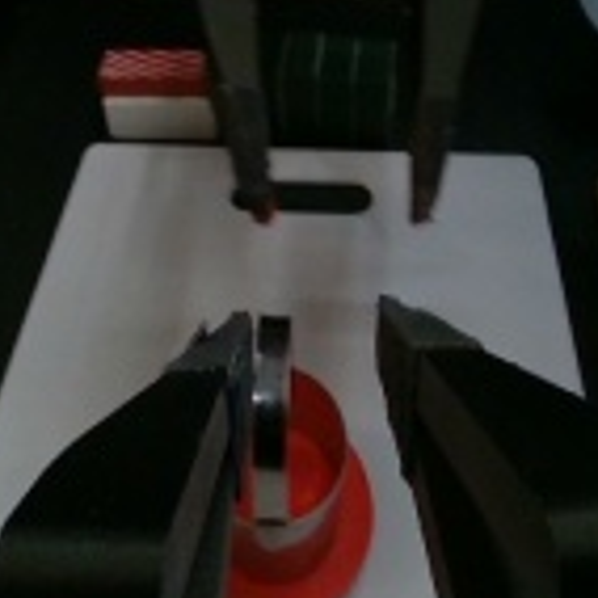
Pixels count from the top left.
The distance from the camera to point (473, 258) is 35 centimeters.
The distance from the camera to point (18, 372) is 32 centimeters.
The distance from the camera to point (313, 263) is 35 centimeters.
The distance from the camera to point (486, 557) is 11 centimeters.
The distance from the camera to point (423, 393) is 11 centimeters.
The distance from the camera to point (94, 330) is 34 centimeters.
